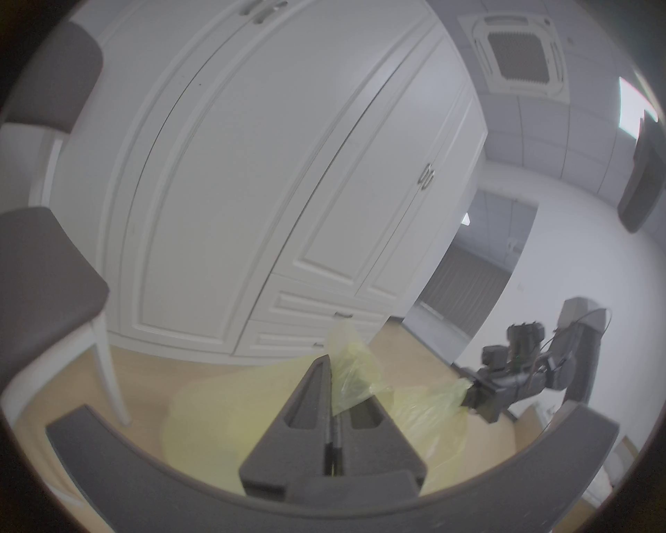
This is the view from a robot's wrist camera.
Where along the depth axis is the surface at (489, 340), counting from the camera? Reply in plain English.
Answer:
It's about 163.2 centimeters away.
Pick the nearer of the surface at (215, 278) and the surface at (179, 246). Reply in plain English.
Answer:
The surface at (179, 246) is in front.
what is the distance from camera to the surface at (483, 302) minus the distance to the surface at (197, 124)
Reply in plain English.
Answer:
My estimate is 447.2 centimeters.
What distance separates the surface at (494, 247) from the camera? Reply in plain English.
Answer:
It's about 401.6 centimeters away.
